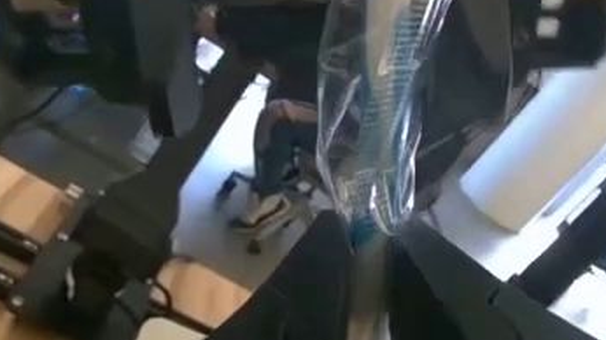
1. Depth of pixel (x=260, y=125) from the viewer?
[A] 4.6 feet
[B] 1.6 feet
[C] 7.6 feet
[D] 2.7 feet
C
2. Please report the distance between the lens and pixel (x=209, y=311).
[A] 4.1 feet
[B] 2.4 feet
B
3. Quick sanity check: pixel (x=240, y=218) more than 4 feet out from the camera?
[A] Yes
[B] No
A
